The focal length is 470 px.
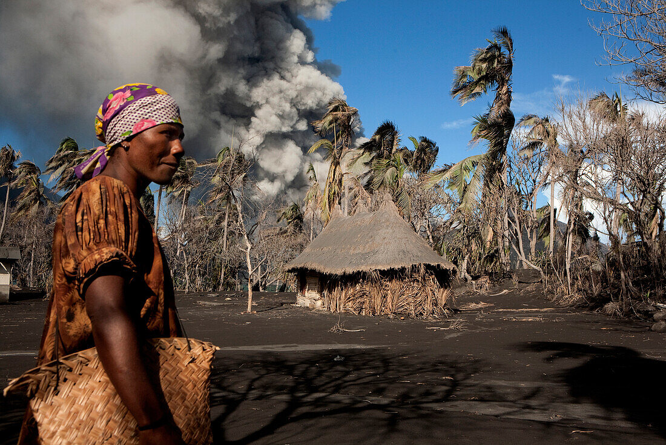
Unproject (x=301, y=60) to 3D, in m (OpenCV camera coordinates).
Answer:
(-3.85, -19.54, 57.03)

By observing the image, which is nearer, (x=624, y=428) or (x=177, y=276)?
(x=624, y=428)

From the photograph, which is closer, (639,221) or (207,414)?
(207,414)

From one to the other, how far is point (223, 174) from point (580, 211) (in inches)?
670

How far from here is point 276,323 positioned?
15.4 m

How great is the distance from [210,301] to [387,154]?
13534 mm

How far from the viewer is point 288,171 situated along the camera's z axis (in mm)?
52281

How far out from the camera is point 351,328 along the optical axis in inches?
562

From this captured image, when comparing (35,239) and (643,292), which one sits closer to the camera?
(643,292)

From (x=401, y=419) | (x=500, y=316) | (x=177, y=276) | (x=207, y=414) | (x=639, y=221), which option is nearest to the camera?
(x=207, y=414)

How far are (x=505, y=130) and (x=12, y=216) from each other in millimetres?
35897

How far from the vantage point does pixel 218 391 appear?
578 cm

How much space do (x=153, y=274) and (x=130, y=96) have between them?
50 cm

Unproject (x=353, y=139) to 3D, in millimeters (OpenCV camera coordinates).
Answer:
(2800, -11492, 65000)

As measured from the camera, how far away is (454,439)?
397cm

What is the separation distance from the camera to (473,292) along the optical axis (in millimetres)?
27172

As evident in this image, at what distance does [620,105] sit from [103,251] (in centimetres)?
2017

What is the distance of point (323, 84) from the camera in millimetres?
57938

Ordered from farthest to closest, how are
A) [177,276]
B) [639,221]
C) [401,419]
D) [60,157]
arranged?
[177,276]
[60,157]
[639,221]
[401,419]

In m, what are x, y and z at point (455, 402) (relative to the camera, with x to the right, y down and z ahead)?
(1.42, 2.09, 5.45)

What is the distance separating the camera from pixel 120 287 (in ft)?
3.51

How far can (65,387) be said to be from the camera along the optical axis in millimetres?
1008

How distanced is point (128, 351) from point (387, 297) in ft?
56.1
